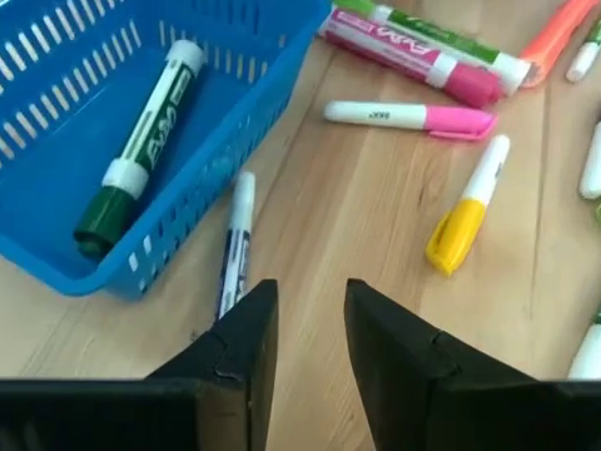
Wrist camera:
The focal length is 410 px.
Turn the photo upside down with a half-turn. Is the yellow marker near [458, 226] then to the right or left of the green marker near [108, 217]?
left
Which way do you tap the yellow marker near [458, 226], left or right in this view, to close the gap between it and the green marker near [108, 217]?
left
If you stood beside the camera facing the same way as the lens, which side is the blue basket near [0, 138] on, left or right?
left
